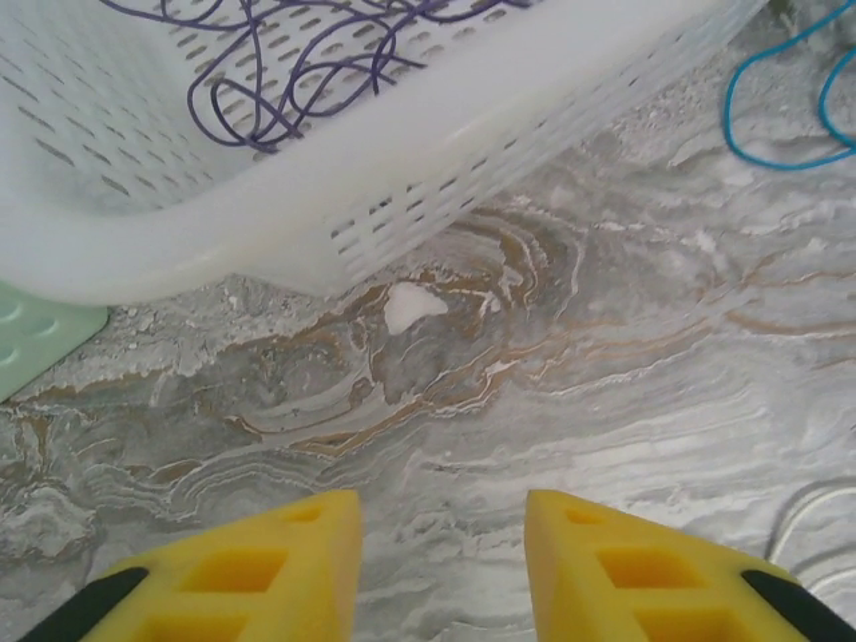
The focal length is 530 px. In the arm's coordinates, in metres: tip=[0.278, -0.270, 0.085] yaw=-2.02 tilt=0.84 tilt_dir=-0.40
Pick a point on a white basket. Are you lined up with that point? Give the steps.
White basket: pixel (355, 179)
Spot straight below the gripper: (457, 528)
Error right in the image: about -0.010 m
Error up in the image: about 0.045 m
Image right, in the arm's axes = (cos(yaw), sin(yaw)) = (cos(-2.02), sin(-2.02)) = (-0.434, -0.901)
Image up, in the arm's axes = (-sin(yaw), cos(yaw)) = (0.901, -0.434)
Move = error right * image right + error up * image up = -0.010 * (-0.434, -0.901) + 0.045 * (0.901, -0.434) = (0.045, -0.011) m
New position = tip + move = (0.278, -0.270) + (0.045, -0.011) = (0.323, -0.281) m
Distance to move = sqrt(0.045^2 + (-0.011)^2) = 0.046 m
Lined up (within 0.02 m)? 0.046 >= 0.02, so no
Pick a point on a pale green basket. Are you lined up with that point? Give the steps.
Pale green basket: pixel (40, 331)
Spot straight below the gripper: (457, 528)
Error right in the image: about -0.131 m
Error up in the image: about 0.058 m
Image right, in the arm's axes = (cos(yaw), sin(yaw)) = (cos(-2.02), sin(-2.02)) = (-0.434, -0.901)
Image up, in the arm's axes = (-sin(yaw), cos(yaw)) = (0.901, -0.434)
Move = error right * image right + error up * image up = -0.131 * (-0.434, -0.901) + 0.058 * (0.901, -0.434) = (0.109, 0.093) m
New position = tip + move = (0.278, -0.270) + (0.109, 0.093) = (0.387, -0.177) m
Distance to move = sqrt(0.109^2 + 0.093^2) = 0.143 m
Lined up (within 0.02 m)? 0.143 >= 0.02, so no
